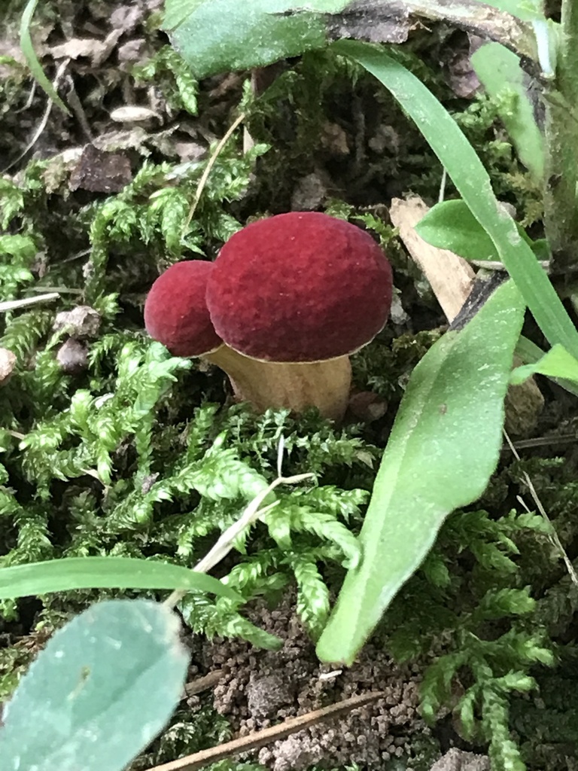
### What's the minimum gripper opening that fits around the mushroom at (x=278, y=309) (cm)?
~3.4 centimetres.

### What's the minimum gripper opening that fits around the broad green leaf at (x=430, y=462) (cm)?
~1.4 centimetres.

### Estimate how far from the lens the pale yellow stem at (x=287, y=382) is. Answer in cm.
~18.0 centimetres.

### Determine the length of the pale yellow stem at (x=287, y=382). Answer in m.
~0.024 metres.

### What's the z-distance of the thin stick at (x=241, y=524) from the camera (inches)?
~5.9 inches.

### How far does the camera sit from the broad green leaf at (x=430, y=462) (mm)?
~154 millimetres.

